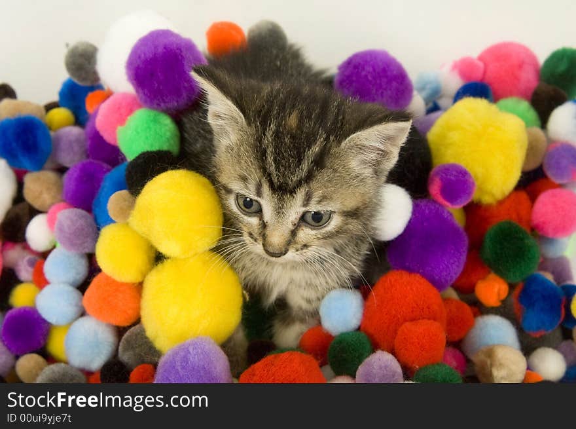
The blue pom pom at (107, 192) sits 16 in from the camera.
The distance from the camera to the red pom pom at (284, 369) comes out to 14 in.
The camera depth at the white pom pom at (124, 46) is 17 in.
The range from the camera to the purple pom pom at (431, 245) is 16 in.
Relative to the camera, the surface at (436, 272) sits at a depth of 16 in.
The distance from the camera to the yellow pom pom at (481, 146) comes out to 17 in.
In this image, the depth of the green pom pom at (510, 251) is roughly 16 in.
